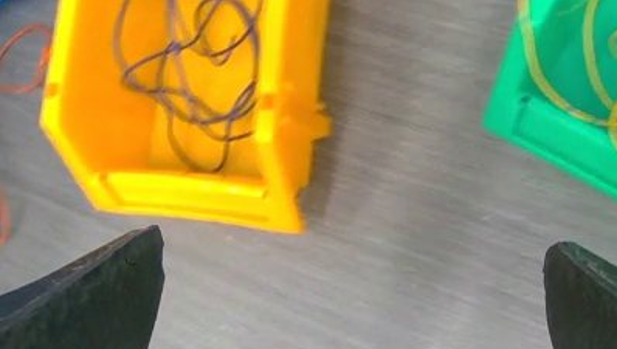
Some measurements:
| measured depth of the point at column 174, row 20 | 40 centimetres |
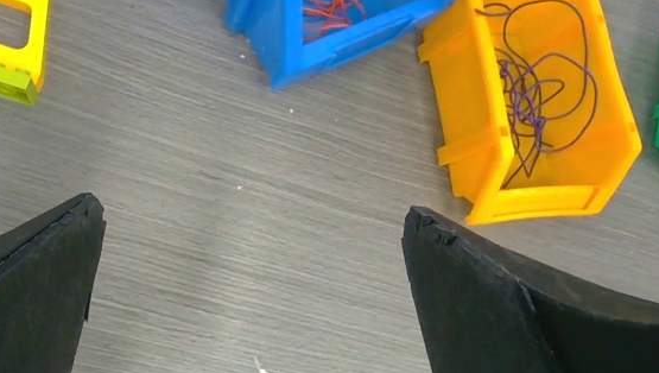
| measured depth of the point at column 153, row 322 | 32 centimetres |
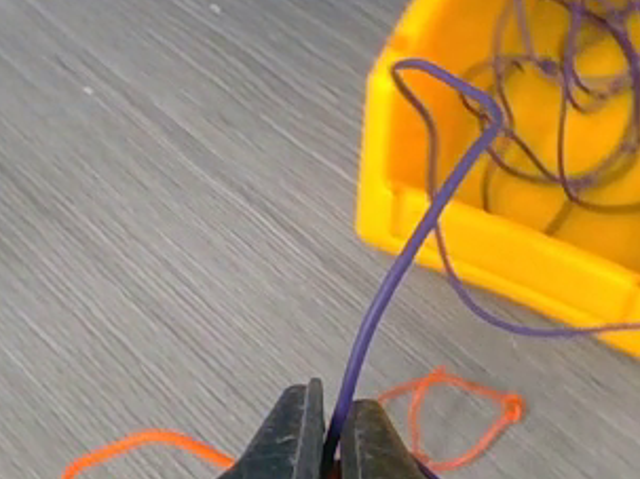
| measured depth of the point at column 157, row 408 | 38 centimetres |
